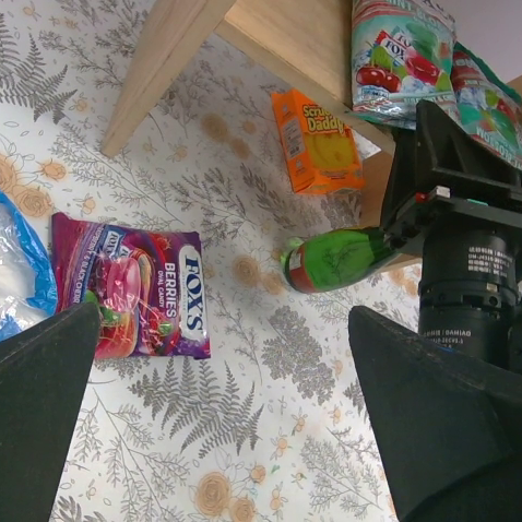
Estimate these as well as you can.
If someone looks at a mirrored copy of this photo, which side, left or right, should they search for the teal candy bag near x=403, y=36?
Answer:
Left
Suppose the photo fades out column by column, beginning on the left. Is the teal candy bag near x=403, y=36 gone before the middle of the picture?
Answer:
No
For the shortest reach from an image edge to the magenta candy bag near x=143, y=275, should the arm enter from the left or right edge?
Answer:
Left
